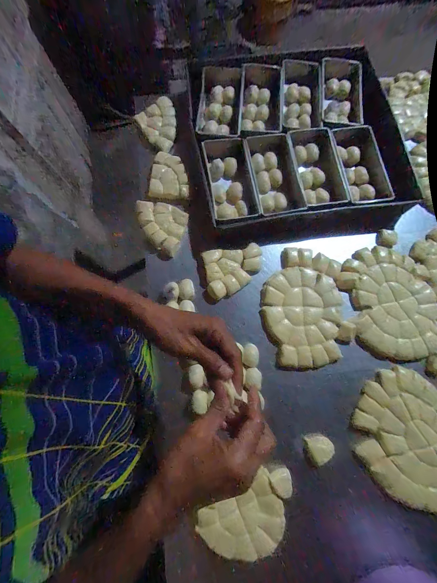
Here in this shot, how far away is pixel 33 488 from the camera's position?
7.89 inches

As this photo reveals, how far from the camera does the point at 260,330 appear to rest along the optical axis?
504 millimetres

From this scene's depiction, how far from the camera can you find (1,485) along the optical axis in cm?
17.5

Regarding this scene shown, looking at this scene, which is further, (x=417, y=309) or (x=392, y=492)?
(x=417, y=309)

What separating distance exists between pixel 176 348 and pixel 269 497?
1.150ft

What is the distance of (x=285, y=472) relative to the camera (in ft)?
1.45

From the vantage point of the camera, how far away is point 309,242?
54.3cm

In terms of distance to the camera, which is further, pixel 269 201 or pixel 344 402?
pixel 269 201

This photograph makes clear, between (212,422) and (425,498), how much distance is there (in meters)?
0.46

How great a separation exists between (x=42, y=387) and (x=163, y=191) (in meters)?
0.46

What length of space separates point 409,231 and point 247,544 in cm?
69.4

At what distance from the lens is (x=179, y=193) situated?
555mm

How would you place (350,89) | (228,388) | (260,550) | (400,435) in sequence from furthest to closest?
(350,89) → (400,435) → (260,550) → (228,388)

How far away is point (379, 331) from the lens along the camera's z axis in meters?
0.50

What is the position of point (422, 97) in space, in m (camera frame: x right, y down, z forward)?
(0.526, -0.501, 0.626)

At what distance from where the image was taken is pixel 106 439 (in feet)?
1.02

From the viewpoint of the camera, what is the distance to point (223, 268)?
50.9 cm

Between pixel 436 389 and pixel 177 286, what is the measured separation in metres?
0.54

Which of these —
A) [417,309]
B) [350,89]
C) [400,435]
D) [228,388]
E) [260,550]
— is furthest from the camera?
[350,89]

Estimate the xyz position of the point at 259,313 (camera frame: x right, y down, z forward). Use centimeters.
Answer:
(8.7, 4.7, 51.3)

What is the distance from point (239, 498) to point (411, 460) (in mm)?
321

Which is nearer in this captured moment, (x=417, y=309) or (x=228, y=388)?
(x=228, y=388)

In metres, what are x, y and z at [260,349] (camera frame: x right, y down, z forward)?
(0.086, 0.118, 0.496)
